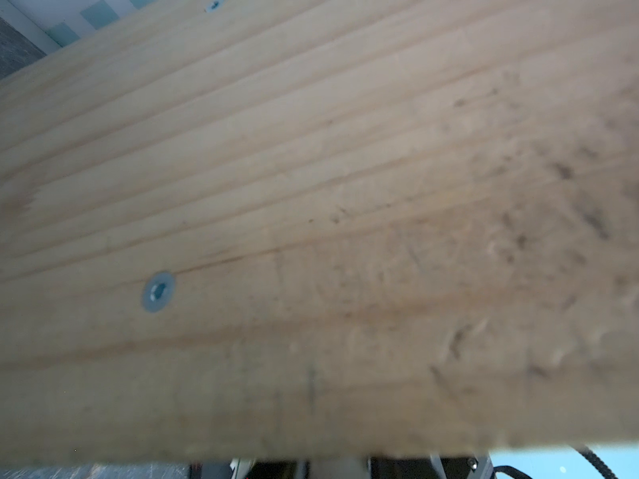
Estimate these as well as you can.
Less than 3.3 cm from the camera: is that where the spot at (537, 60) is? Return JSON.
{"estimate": false}
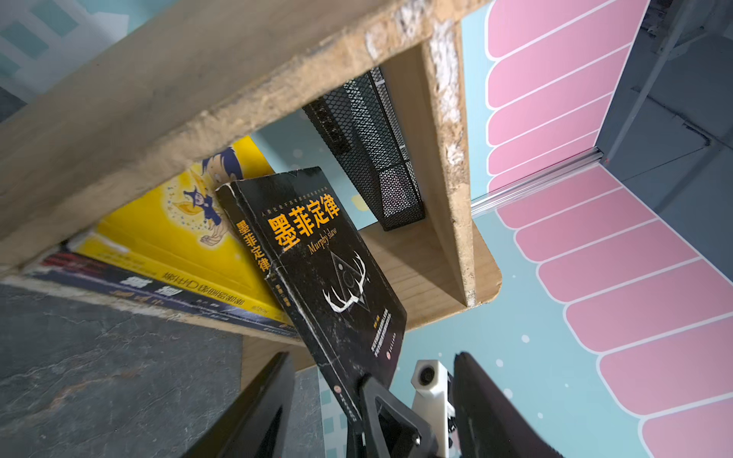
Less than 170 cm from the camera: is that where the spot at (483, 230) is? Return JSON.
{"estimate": true}
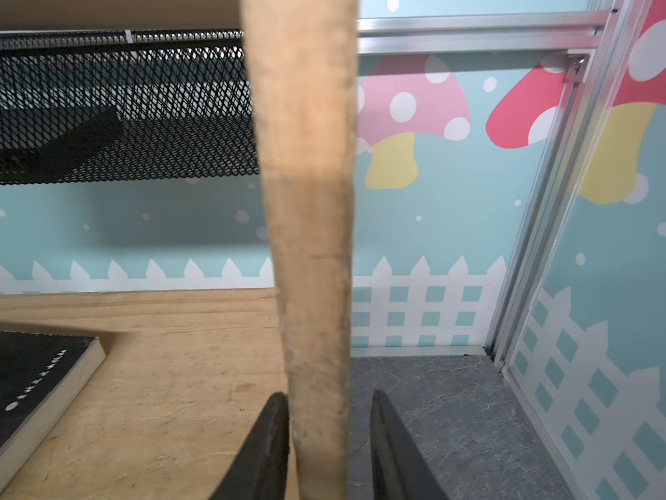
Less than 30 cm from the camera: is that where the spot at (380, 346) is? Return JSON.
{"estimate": false}
